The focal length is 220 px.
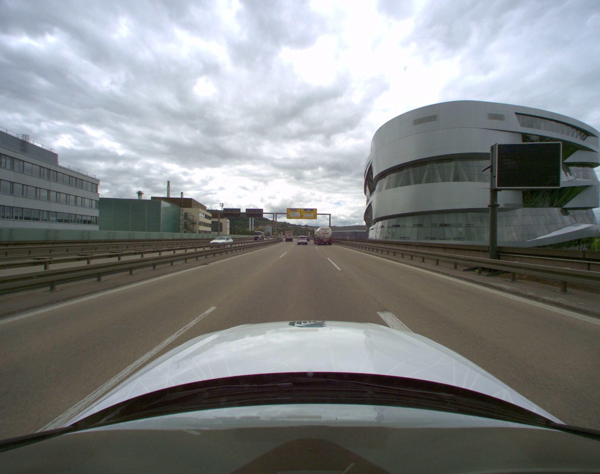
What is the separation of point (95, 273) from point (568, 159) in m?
16.0

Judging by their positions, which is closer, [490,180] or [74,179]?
[490,180]

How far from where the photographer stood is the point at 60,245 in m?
20.4

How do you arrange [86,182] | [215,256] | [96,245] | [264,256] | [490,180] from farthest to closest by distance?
[86,182], [96,245], [264,256], [215,256], [490,180]

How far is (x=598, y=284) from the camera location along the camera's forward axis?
4.58 m

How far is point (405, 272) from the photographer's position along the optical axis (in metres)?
9.30

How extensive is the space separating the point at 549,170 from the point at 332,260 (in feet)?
33.3

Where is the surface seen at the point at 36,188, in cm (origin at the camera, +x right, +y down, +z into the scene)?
(-4470, -777, 3745)

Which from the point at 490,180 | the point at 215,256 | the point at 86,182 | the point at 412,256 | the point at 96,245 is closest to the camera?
the point at 490,180

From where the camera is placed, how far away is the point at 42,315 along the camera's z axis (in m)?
4.57

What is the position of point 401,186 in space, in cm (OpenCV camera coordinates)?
(2768, -1361, 6362)

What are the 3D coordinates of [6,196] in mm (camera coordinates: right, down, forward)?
(-43475, -5591, 32762)

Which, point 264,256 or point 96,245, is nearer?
point 264,256

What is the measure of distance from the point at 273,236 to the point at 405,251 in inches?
1897

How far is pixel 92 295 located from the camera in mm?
6123

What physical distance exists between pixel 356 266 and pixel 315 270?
238 centimetres

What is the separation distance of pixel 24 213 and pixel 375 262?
53.6 meters

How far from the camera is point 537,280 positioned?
6798 millimetres

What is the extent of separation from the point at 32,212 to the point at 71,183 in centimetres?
1042

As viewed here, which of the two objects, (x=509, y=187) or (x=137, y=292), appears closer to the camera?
(x=137, y=292)

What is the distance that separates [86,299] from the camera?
18.9 feet

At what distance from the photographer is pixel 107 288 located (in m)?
6.78

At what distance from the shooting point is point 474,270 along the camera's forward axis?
8.91m
